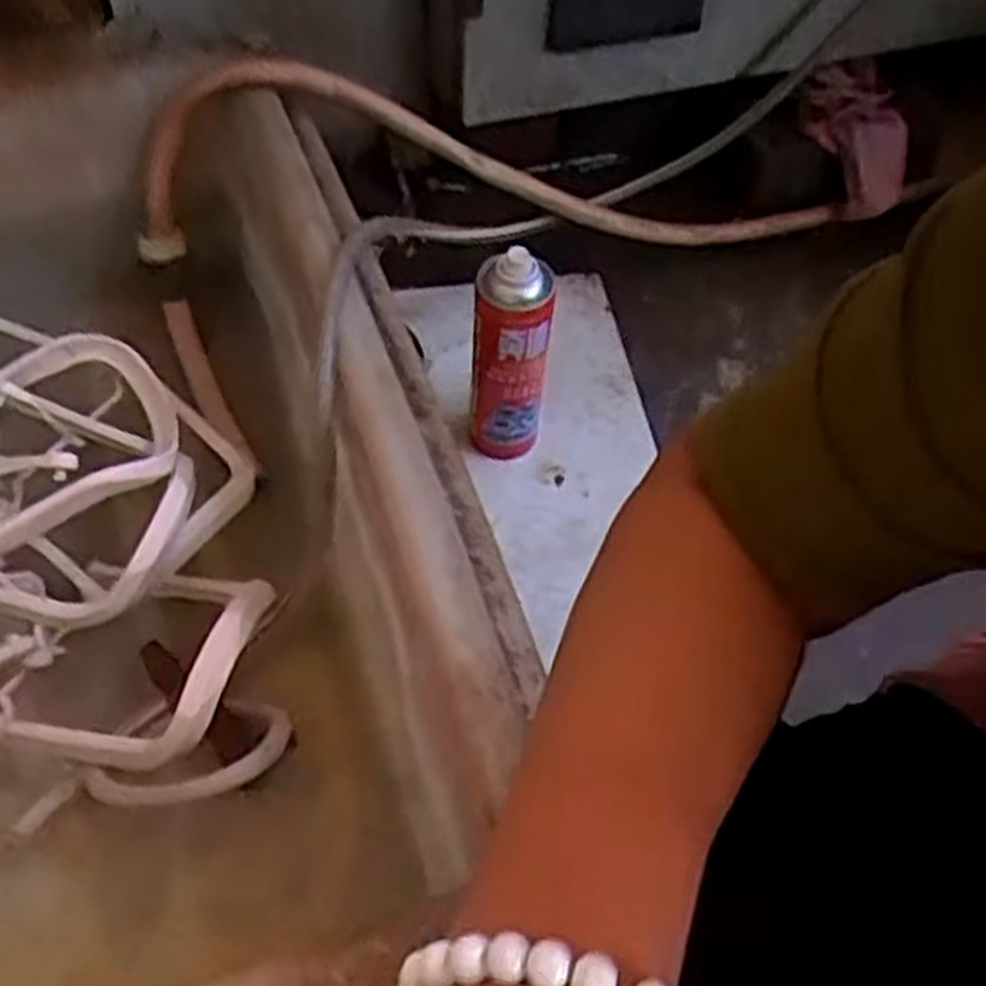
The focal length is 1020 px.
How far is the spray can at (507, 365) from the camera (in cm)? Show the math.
Edges: (517, 245), (509, 459)
Physical span ~ 19.8 cm
Span in the image = sqrt((517 - 509)**2 + (459 - 245)**2) = 214 px
Distance from the camera = focal length * physical span / span in the image = 1020 * 19.8 / 214 = 94.4 cm
